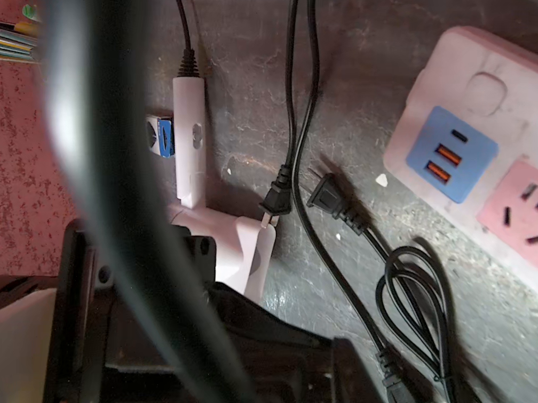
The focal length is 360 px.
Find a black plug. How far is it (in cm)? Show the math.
Pixel: (326, 199)
Edge pixels: (315, 187), (363, 214)
Apparent span = √((363 - 315)² + (214 - 187)²) = 55 px
Actual span ≈ 3.9 cm
Depth = focal length · actual span / apparent span = 360 · 3.9 / 55 = 25.5 cm
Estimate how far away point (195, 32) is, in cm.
39.5
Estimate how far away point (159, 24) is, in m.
0.46
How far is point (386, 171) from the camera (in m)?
0.24
